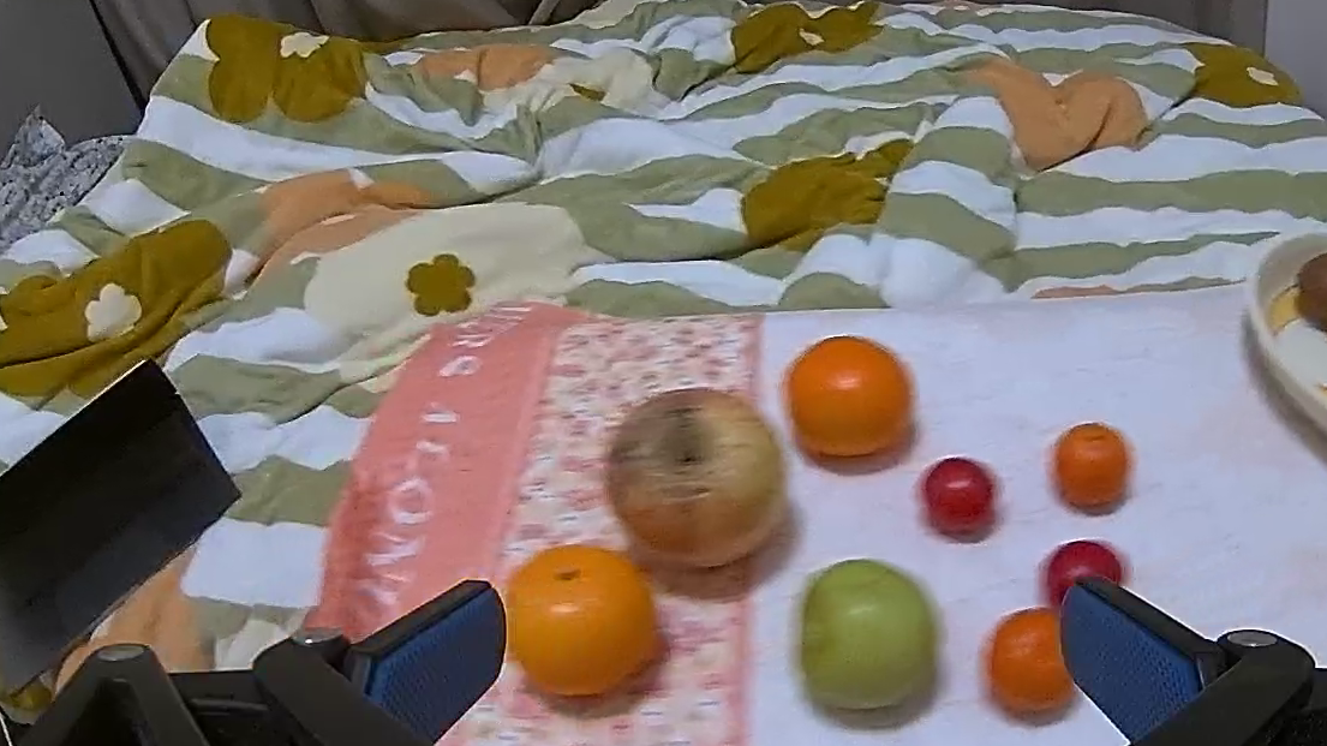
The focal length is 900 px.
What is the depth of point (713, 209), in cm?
87.5
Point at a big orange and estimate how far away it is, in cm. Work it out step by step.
Location: (581, 619)
Opposite edges: (576, 545), (587, 695)
Span in pixels = sqrt((587 - 576)^2 + (695 - 545)^2) = 150 px
True span: about 5.4 cm
Depth = focal length * true span / span in pixels = 900 * 5.4 / 150 = 32.4 cm
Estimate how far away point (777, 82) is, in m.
1.11
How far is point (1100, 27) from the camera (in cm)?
123.6
